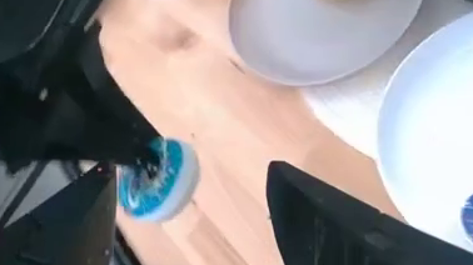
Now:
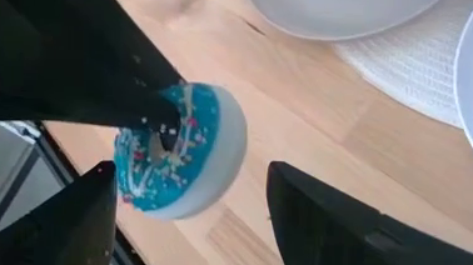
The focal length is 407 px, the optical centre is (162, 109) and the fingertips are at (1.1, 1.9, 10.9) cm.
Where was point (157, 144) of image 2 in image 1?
[145, 175]
